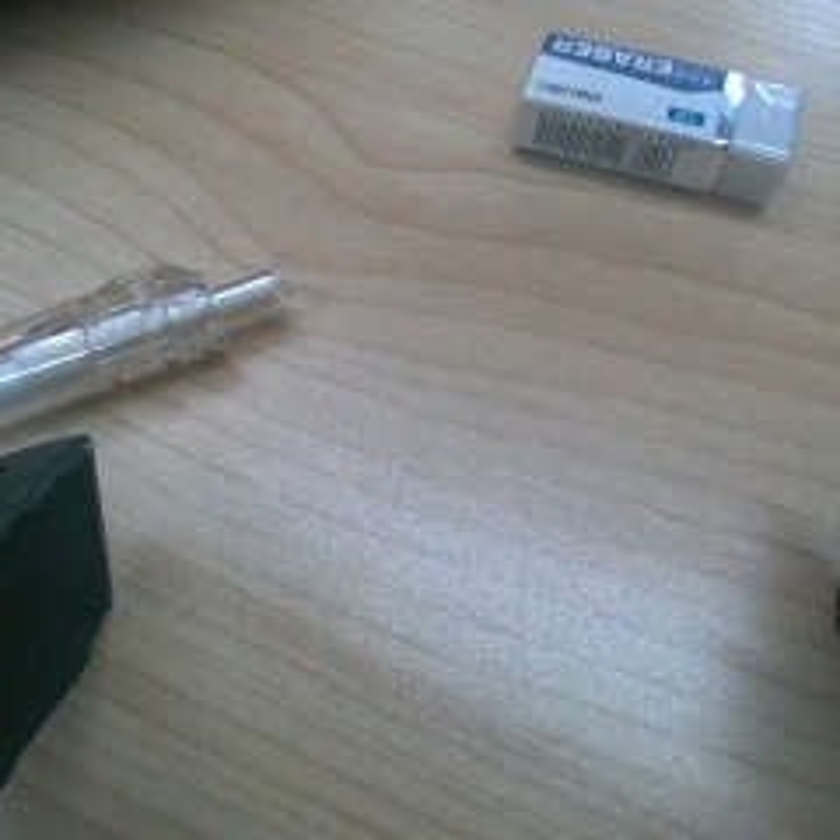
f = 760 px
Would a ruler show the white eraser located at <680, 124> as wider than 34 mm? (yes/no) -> No
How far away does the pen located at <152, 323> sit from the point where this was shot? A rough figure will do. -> 105 mm
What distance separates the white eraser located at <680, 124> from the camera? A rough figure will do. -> 120 mm
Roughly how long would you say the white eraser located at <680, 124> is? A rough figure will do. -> 43 mm
